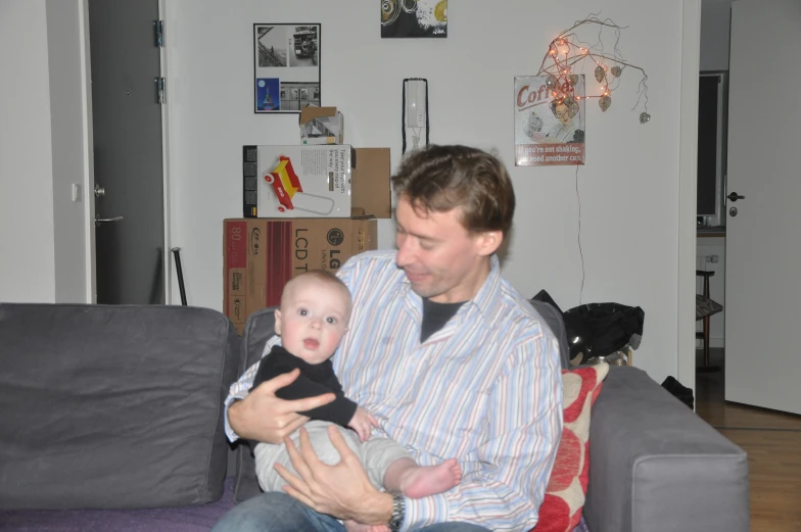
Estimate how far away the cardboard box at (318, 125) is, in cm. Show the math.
Edge pixels: (299, 125), (343, 125)
Actual size ≈ 24.2 cm
Size in the image = 343 - 299 = 44 px
Focal length ≈ 760 px
Distance from the camera = focal length · actual size / size in the image = 760 · 24.2 / 44 = 418.0 cm
